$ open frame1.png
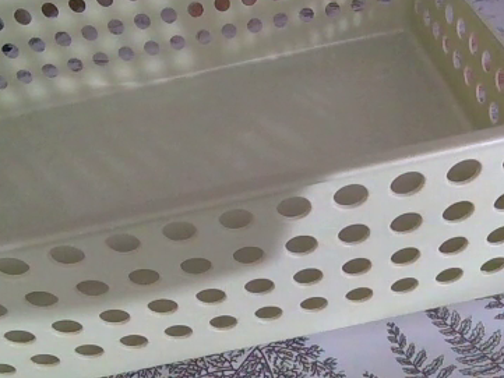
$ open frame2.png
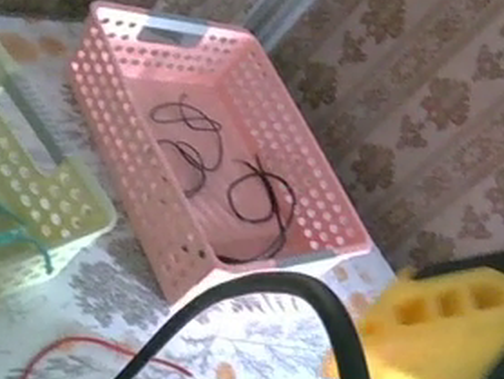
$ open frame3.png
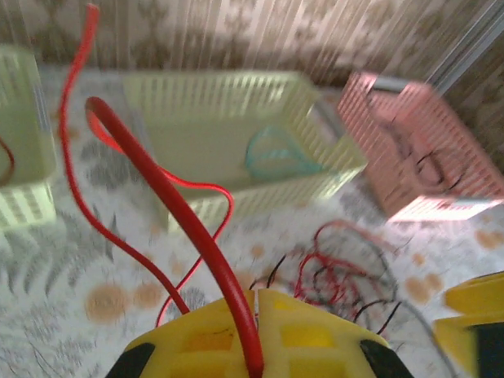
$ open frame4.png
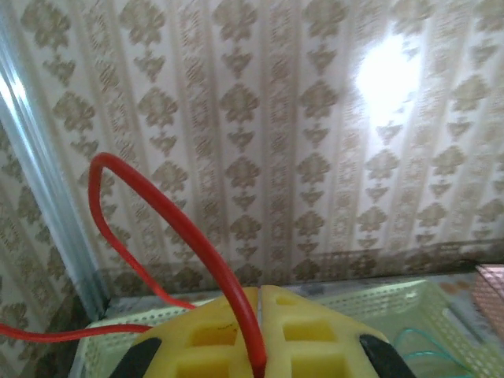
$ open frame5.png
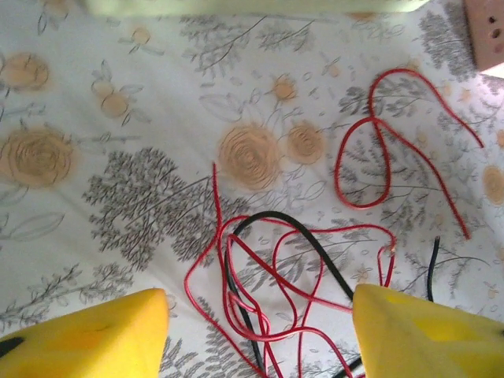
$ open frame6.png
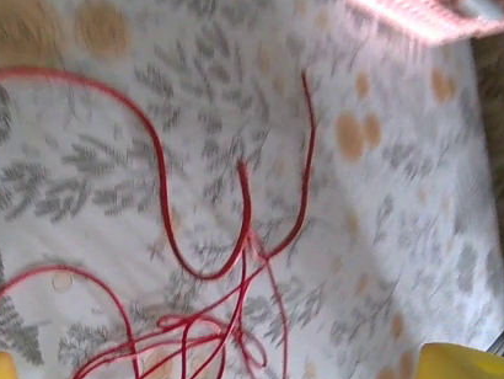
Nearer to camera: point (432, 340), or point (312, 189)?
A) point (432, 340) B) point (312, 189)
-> B) point (312, 189)
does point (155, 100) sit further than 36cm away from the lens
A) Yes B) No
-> B) No
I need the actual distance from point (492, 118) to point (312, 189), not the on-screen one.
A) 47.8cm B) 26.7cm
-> A) 47.8cm
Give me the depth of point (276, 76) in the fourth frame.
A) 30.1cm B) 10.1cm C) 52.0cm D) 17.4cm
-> C) 52.0cm
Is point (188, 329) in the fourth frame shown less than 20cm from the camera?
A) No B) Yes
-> B) Yes
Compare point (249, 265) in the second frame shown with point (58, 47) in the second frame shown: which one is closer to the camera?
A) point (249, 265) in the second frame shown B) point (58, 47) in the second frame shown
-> A) point (249, 265) in the second frame shown
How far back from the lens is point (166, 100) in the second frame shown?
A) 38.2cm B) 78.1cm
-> B) 78.1cm
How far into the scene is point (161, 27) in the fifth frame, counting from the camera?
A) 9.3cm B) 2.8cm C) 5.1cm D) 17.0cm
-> D) 17.0cm
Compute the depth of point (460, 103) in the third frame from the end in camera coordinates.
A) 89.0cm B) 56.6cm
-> B) 56.6cm
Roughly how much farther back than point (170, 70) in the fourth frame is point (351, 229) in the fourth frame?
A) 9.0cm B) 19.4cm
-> B) 19.4cm
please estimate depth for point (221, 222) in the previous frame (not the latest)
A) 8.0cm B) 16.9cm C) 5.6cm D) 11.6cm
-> B) 16.9cm
